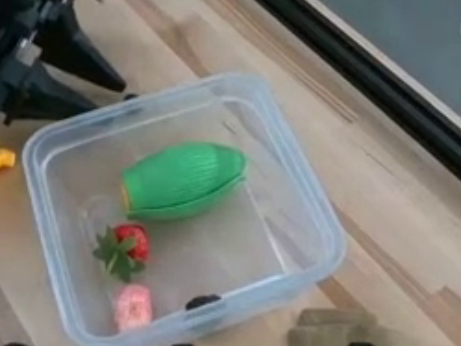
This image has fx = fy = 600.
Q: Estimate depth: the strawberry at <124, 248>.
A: Approximately 39.4 cm.
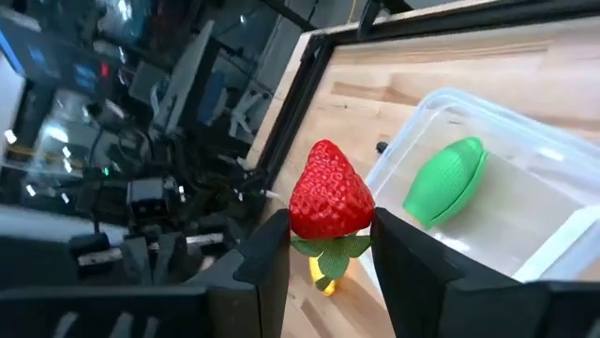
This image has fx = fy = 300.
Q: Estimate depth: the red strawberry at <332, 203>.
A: Approximately 9.9 cm.
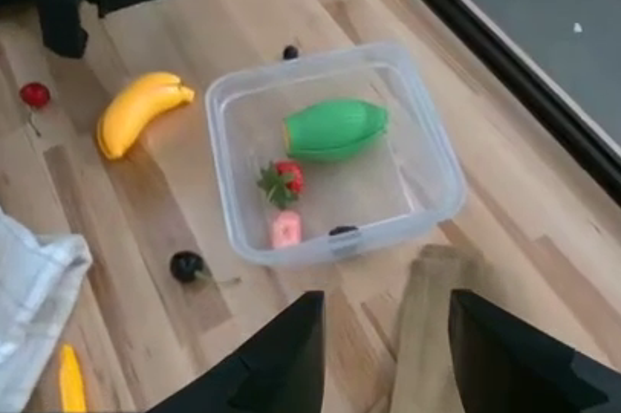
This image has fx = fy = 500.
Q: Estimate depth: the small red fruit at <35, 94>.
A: Approximately 45.7 cm.
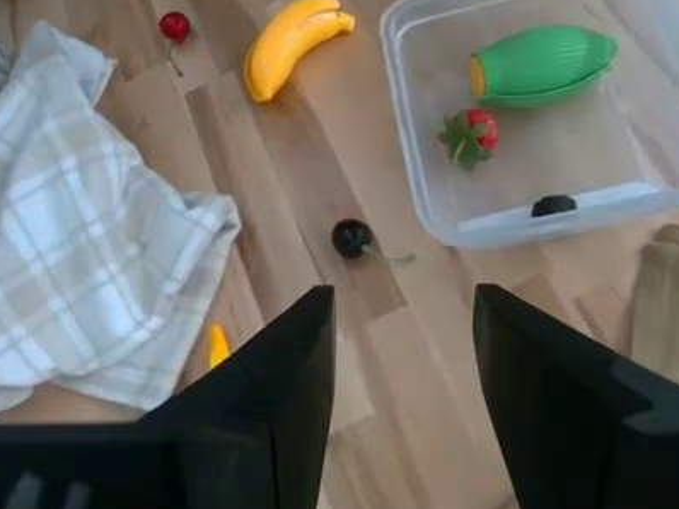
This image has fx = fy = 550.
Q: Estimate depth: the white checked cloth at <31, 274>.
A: Approximately 33.5 cm.
